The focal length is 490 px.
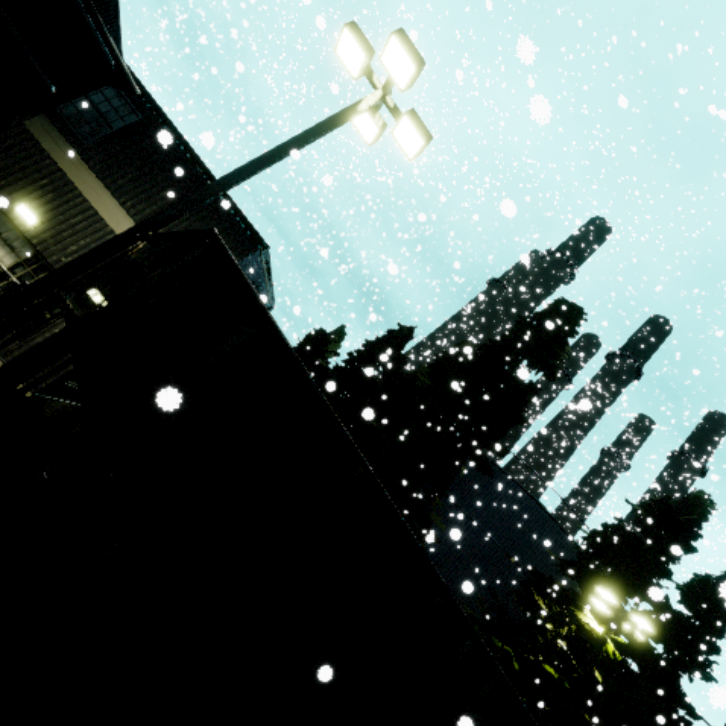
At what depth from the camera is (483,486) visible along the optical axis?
2402cm

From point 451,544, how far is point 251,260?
16.3 metres

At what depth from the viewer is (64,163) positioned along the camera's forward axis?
38.9ft

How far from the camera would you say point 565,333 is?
70.0 ft

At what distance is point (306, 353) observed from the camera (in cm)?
2835

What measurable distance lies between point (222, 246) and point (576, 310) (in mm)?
21308

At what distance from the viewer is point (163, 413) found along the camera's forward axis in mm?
3896

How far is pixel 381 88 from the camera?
30.5 ft

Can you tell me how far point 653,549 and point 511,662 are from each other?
677cm

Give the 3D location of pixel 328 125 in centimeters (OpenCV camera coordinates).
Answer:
(-57, -418, 889)

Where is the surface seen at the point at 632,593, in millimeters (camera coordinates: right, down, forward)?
(9633, 8232, 16218)

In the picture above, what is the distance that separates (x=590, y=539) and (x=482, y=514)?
239 inches

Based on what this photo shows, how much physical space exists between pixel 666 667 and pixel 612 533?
557 centimetres

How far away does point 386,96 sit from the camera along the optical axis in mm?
9365

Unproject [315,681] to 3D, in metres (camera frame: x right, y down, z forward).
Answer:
(-0.52, 3.50, 5.24)

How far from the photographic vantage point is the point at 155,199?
1235 centimetres

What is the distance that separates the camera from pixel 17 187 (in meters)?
11.5

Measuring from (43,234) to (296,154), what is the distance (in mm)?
7907
